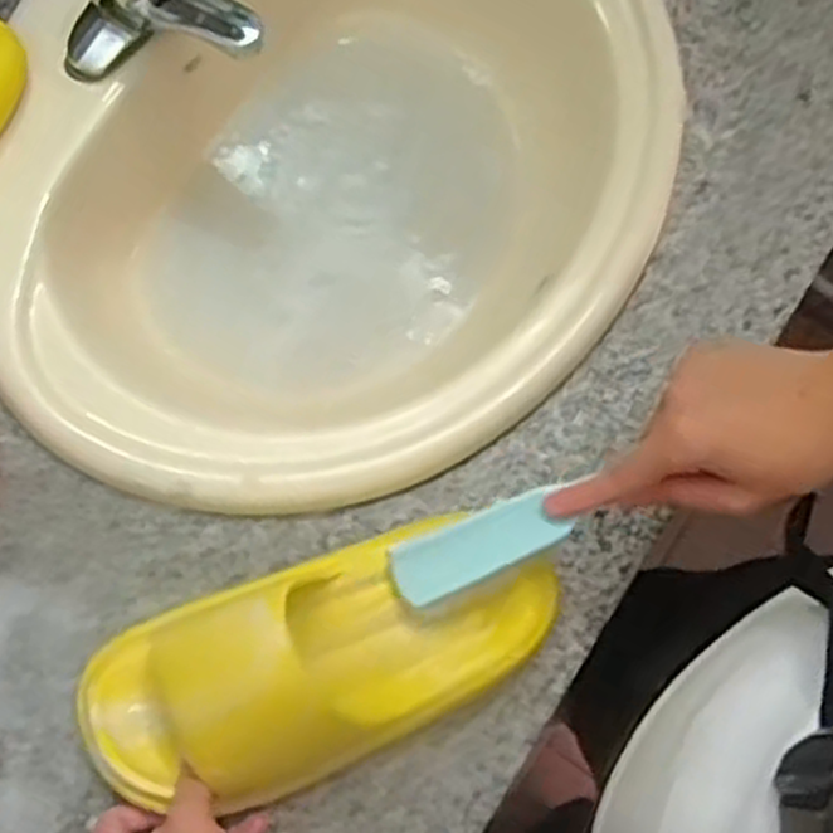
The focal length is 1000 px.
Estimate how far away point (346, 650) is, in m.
0.50
